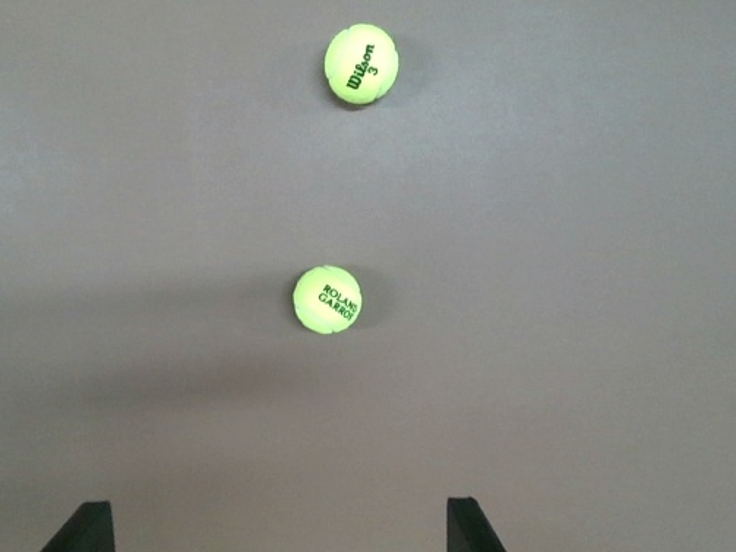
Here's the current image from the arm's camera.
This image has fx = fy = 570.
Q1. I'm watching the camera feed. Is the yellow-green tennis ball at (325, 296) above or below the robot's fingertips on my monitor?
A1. Above.

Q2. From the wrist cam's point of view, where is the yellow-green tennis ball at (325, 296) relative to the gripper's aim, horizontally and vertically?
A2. 0.022 m to the right, then 0.020 m up.

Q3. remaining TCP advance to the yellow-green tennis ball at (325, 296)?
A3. 0.393 m.

